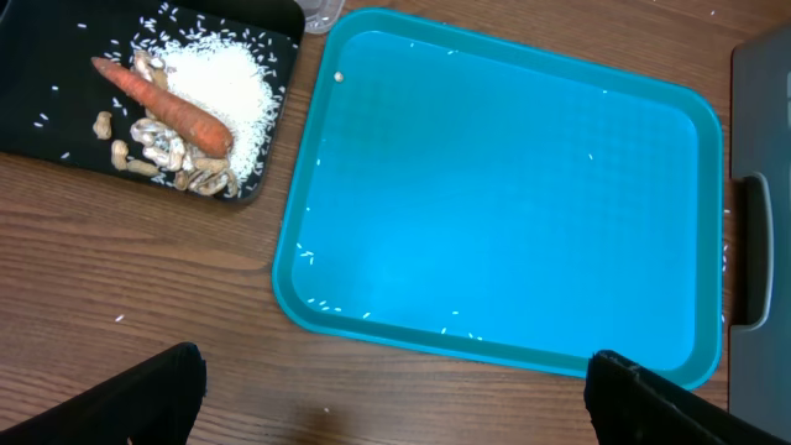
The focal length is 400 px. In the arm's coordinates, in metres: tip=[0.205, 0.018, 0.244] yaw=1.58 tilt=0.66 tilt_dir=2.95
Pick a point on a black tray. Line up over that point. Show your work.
Black tray: at (50, 118)
Going straight down, the gripper lands at: (350, 319)
Offset right in the image ≈ -0.256 m
Offset up in the image ≈ 0.163 m
Image right, in the arm's axes = (cos(yaw), sin(yaw)) = (cos(1.58), sin(1.58)) = (-0.009, 1.000)
Image up, in the arm's axes = (-sin(yaw), cos(yaw)) = (-1.000, -0.009)
Move = offset right * image right + offset up * image up = -0.256 * (-0.009, 1.000) + 0.163 * (-1.000, -0.009) = (-0.161, -0.257) m
Goal = tip + move = (0.205, 0.018) + (-0.161, -0.257) = (0.044, -0.239) m
Length of the move = sqrt((-0.161)^2 + (-0.257)^2) = 0.303 m
Already lined up (within 0.02 m)? 0.303 >= 0.02, so no
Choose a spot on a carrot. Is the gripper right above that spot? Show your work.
Carrot: at (167, 105)
Going straight down, the gripper lands at: (350, 319)
Offset right in the image ≈ -0.151 m
Offset up in the image ≈ 0.167 m
Image right, in the arm's axes = (cos(yaw), sin(yaw)) = (cos(1.58), sin(1.58)) = (-0.009, 1.000)
Image up, in the arm's axes = (-sin(yaw), cos(yaw)) = (-1.000, -0.009)
Move = offset right * image right + offset up * image up = -0.151 * (-0.009, 1.000) + 0.167 * (-1.000, -0.009) = (-0.166, -0.153) m
Goal = tip + move = (0.205, 0.018) + (-0.166, -0.153) = (0.039, -0.135) m
Length of the move = sqrt((-0.166)^2 + (-0.153)^2) = 0.226 m
Lined up (within 0.02 m)? 0.226 >= 0.02, so no
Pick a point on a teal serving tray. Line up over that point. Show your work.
Teal serving tray: at (507, 186)
Going straight down, the gripper lands at: (350, 319)
Offset right in the image ≈ 0.145 m
Offset up in the image ≈ 0.124 m
Image right, in the arm's axes = (cos(yaw), sin(yaw)) = (cos(1.58), sin(1.58)) = (-0.009, 1.000)
Image up, in the arm's axes = (-sin(yaw), cos(yaw)) = (-1.000, -0.009)
Move = offset right * image right + offset up * image up = 0.145 * (-0.009, 1.000) + 0.124 * (-1.000, -0.009) = (-0.125, 0.144) m
Goal = tip + move = (0.205, 0.018) + (-0.125, 0.144) = (0.080, 0.162) m
Length of the move = sqrt((-0.125)^2 + 0.144^2) = 0.191 m
Already lined up (within 0.02 m)? 0.191 >= 0.02, so no
